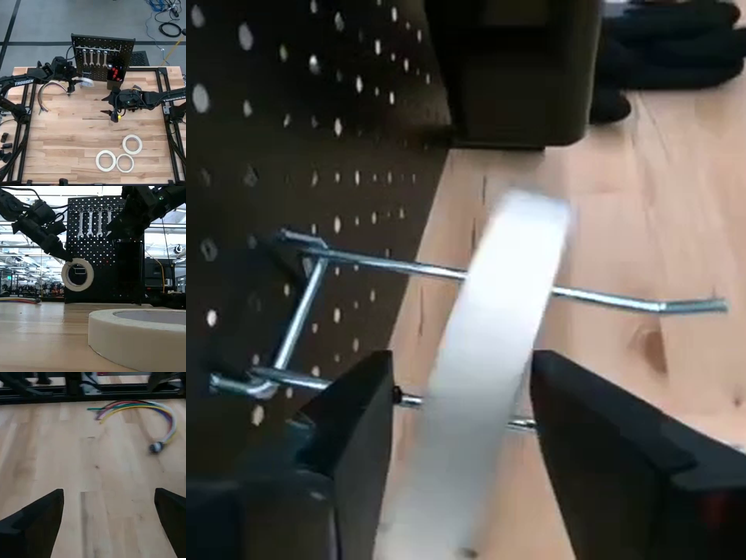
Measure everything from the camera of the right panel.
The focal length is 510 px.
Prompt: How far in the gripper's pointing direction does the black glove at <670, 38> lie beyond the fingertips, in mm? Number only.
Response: 294

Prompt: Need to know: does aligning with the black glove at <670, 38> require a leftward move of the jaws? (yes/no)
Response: no

